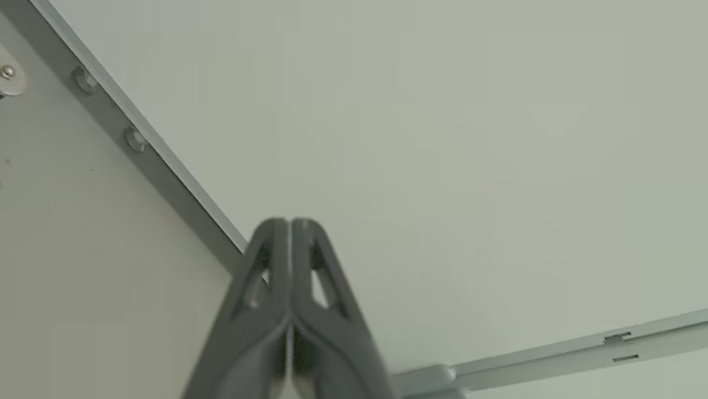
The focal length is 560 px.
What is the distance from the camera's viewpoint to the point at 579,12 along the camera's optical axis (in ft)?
1.874

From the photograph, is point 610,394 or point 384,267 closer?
point 384,267

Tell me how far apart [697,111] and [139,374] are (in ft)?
2.231

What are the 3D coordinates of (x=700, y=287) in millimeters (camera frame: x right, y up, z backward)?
(450, -115, -784)

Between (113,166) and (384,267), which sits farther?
(384,267)

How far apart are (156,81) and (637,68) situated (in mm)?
521

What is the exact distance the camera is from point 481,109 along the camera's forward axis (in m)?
0.643

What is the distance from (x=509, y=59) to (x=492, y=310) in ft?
1.269

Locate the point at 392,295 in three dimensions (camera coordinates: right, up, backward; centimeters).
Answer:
(5.6, -14.0, -83.4)

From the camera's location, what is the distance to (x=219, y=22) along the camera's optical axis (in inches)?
23.40

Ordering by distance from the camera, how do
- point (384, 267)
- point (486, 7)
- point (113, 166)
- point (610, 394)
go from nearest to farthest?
1. point (486, 7)
2. point (113, 166)
3. point (384, 267)
4. point (610, 394)

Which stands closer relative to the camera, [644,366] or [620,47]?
[620,47]

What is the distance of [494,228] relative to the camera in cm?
74.5

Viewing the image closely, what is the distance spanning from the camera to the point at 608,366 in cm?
89.3

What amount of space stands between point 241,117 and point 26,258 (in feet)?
0.954

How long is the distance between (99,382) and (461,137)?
1.621 feet

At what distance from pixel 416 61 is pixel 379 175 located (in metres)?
0.155

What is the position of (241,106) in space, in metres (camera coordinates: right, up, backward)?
(-0.134, 0.113, -0.658)

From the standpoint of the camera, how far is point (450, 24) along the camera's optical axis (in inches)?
23.05

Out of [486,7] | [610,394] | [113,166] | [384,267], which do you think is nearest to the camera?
[486,7]

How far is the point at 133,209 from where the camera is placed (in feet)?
2.348

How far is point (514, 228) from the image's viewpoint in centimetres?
74.2

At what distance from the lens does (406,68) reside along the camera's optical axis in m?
0.618
